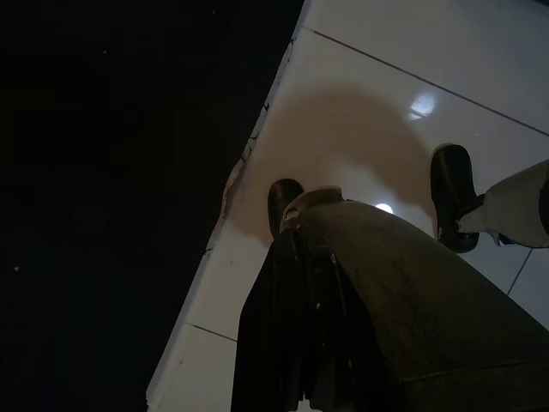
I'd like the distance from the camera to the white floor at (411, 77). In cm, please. 58.6 centimetres
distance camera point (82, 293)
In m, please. 0.576 metres
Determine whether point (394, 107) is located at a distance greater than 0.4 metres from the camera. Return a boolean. True
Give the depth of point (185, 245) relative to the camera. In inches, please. 22.9 inches
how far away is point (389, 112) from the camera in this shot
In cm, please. 59.3 centimetres
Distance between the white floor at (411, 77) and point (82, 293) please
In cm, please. 67.1 centimetres
